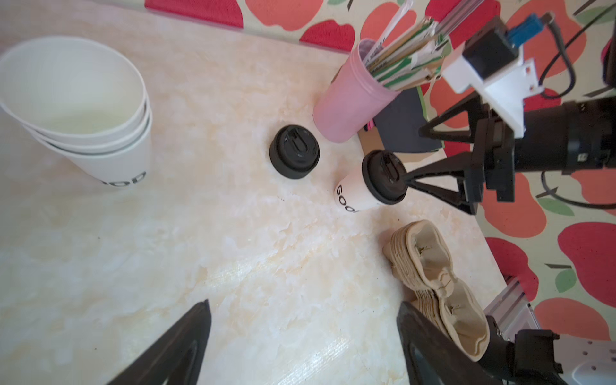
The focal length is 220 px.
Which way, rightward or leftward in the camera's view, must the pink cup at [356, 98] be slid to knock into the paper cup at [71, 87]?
leftward
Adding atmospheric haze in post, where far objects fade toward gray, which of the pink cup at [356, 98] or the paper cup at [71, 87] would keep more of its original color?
the paper cup
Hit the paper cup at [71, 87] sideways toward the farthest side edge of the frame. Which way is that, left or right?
right
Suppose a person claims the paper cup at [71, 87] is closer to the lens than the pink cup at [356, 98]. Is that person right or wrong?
right
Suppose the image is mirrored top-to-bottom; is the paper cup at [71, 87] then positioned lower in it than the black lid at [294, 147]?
yes
